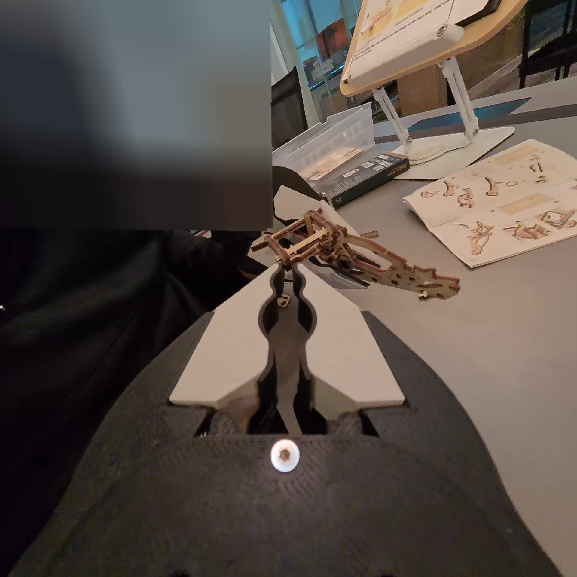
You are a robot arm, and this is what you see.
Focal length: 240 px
Give me the depth of the black box @ <365, 178>. Answer in centimeters.
Answer:
Relative to the camera, the black box @ <365, 178> sits at a depth of 46.3 centimeters.
Work out how far the surface at <565, 408> is from the camera's viewpoint. Answer in centimeters.
Answer:
The distance between the lens and the surface at <565, 408> is 14.0 centimeters.
What's the distance from my viewpoint to the instruction sheet @ <499, 199>? Answer in centimeters.
Answer:
The instruction sheet @ <499, 199> is at a depth of 28.6 centimeters.
When you look at this picture and think about how far things are from the camera, which would you say is nearer, the tilted board stand @ <406, 40> or the surface at <293, 356>?
Answer:
Looking at the tilted board stand @ <406, 40> and the surface at <293, 356>, the camera sits closer to the surface at <293, 356>.
Please report how much more distance separates the camera from the surface at <40, 329> than from the surface at <210, 383>. Answer in centimeters.
Answer:
The front-to-back separation from the surface at <210, 383> back to the surface at <40, 329> is 11.3 centimeters.
Report the depth value at the surface at <519, 190>. Answer in centimeters.
Answer:
From the lens, the surface at <519, 190> is about 28.2 centimeters away.
camera to the surface at <106, 425> distance pls
Answer in centimeters.
Answer:
The surface at <106, 425> lies at roughly 5.8 centimeters from the camera.
